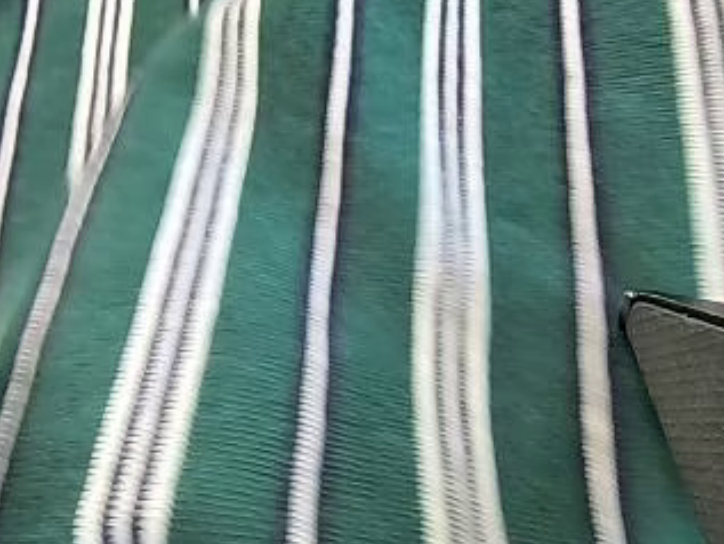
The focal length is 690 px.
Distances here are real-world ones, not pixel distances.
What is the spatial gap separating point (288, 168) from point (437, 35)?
0.124 ft

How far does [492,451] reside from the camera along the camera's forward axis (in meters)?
0.102

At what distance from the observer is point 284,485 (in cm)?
9.3

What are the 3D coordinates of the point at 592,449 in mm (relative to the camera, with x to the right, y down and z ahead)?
(31, 24, 101)

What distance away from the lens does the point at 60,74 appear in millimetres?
139

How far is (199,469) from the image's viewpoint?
9.2 cm

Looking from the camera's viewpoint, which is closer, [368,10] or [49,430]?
[49,430]

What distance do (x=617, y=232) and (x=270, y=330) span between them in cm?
5.5

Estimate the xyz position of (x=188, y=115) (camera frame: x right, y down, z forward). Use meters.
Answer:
(-0.029, -0.027, 0.115)

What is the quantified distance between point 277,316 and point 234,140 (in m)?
0.032

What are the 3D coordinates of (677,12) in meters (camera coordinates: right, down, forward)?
(0.050, -0.042, 0.124)

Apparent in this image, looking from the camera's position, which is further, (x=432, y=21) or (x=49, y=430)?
(x=432, y=21)

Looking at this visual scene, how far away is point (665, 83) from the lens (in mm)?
120

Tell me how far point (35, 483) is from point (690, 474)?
8.5 centimetres

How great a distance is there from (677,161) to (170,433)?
86 mm

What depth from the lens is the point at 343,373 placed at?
0.102 m

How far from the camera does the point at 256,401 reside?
9.7cm

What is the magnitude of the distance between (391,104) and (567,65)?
2.9 cm

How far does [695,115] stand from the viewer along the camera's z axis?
11.8cm

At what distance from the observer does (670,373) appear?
0.307 ft
